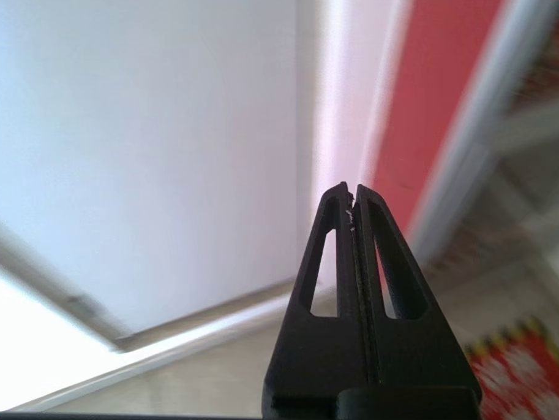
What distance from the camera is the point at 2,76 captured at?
0.486 meters

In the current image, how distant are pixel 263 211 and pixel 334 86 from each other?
29.4cm

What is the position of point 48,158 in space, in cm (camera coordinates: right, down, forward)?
(-31.6, -7.1, 58.6)

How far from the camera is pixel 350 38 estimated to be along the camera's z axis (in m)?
0.555

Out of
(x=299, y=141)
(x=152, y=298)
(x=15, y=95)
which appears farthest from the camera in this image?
(x=152, y=298)

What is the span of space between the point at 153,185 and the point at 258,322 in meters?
0.634

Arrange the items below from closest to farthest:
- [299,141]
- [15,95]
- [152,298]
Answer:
[15,95] < [299,141] < [152,298]

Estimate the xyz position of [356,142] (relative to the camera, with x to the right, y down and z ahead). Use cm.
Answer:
(14.2, -12.3, 71.9)

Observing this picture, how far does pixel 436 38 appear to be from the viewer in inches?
20.45

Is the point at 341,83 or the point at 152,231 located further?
the point at 152,231

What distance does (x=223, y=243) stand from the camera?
856 mm

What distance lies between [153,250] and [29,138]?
31.5 cm

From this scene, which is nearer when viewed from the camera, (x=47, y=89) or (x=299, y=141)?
(x=47, y=89)

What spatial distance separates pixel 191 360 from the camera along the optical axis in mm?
1278

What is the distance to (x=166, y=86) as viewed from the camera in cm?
54.6

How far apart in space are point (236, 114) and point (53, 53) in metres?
0.235

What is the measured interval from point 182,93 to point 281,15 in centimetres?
16.7

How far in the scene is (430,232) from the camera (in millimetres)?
685

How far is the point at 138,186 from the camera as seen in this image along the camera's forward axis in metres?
0.670

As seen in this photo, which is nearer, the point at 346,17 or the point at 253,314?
the point at 346,17

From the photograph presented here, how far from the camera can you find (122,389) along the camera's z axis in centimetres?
124.5

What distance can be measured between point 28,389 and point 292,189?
0.846m

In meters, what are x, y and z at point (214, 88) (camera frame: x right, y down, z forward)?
(-0.087, -0.168, 0.567)
